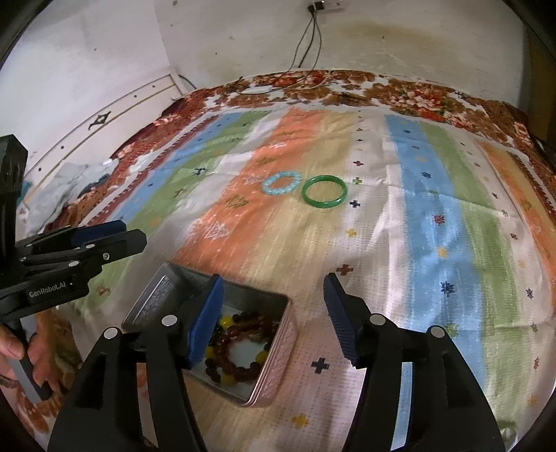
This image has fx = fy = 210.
> What is the depth value of point (177, 198), in centimeters? Tell me briefly.
Around 38.6 cm.
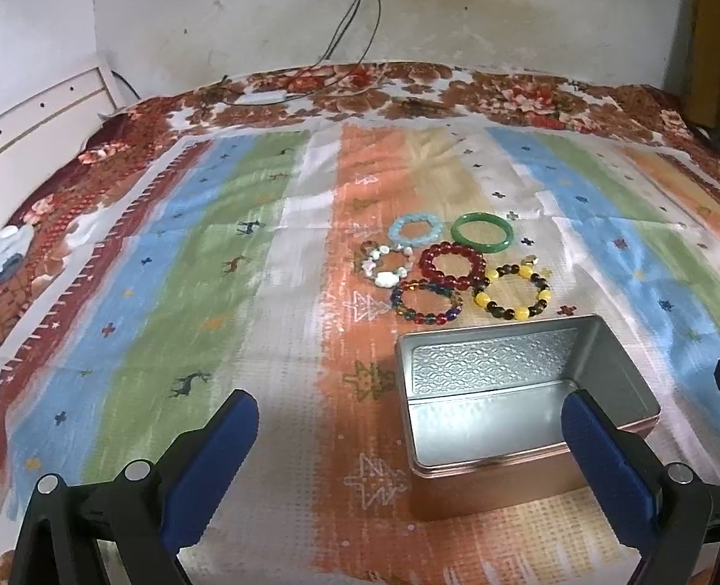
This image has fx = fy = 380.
> What is the depth value of point (370, 324), in centimeters? Tell me briefly.
Around 32.0 cm.
